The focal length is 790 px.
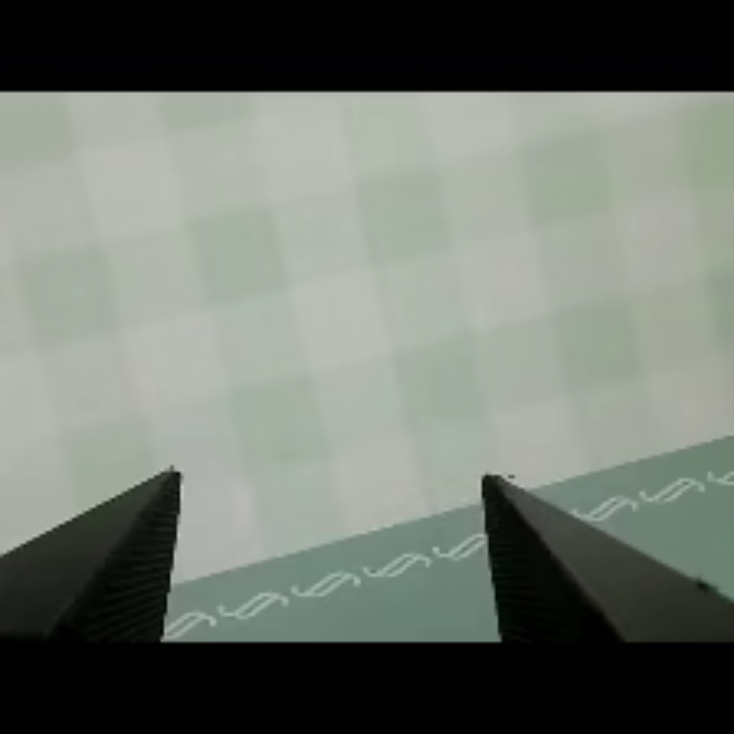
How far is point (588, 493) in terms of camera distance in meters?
0.38

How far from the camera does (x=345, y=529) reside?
1.210 ft

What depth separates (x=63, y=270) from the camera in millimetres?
348

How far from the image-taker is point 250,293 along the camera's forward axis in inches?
14.10

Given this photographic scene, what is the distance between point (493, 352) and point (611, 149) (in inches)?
4.37

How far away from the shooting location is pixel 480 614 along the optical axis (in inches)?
14.86

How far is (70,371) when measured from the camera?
352mm

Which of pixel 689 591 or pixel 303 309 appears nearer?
pixel 689 591

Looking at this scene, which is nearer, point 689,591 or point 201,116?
point 689,591

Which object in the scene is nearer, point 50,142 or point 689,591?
point 689,591

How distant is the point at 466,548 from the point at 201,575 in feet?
0.41

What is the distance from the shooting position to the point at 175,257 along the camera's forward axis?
1.159 feet

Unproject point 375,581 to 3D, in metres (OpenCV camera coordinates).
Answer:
(0.016, 0.096, 0.372)

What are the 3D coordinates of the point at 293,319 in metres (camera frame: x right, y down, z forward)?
(-0.022, -0.028, 0.361)

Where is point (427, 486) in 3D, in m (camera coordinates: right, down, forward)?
(0.040, 0.051, 0.372)

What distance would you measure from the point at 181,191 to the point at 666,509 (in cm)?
27.6

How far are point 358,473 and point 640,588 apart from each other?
28.9 centimetres

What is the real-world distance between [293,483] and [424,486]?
0.06 m

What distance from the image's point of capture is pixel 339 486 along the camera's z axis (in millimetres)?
368

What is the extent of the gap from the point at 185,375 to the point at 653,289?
0.23 m

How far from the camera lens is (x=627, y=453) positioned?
1.253 ft
